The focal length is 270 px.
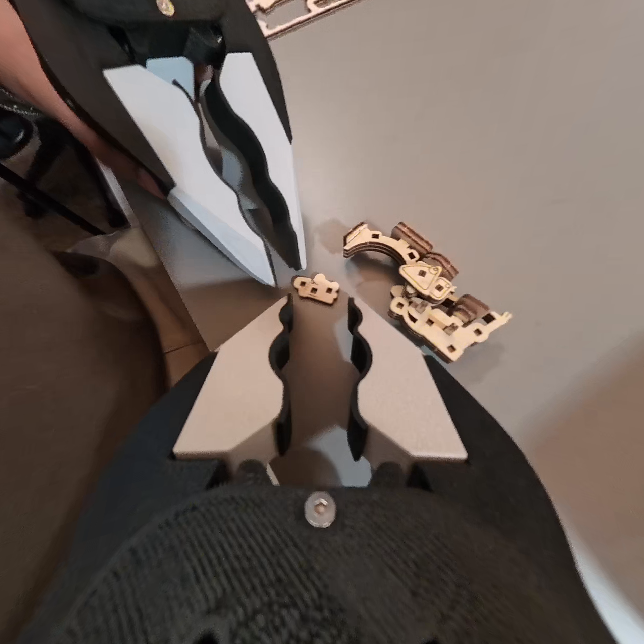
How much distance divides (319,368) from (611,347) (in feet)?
0.491

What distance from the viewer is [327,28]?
0.224m

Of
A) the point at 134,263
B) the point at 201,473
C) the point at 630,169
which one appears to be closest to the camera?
the point at 201,473

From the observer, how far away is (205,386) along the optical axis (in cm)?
8.0

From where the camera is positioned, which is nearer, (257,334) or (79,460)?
(257,334)

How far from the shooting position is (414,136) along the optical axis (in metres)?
0.186

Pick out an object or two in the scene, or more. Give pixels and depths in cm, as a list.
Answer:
- pale wooden cut-out sheet (300,10): 23.2 cm

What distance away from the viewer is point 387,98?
7.77 inches

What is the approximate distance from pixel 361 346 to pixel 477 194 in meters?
0.138

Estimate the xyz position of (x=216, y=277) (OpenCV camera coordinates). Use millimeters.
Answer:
(-66, -28, 170)

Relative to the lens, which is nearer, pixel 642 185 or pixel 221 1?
pixel 221 1

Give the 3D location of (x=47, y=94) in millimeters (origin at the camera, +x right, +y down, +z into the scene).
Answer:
(-123, -102, 122)

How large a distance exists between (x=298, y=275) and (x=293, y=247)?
0.070 feet

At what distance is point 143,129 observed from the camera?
104mm

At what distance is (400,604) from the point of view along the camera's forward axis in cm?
4.0

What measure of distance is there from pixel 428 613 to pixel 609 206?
0.223m

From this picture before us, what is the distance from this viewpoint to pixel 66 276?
17.8 cm

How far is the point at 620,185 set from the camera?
161 millimetres
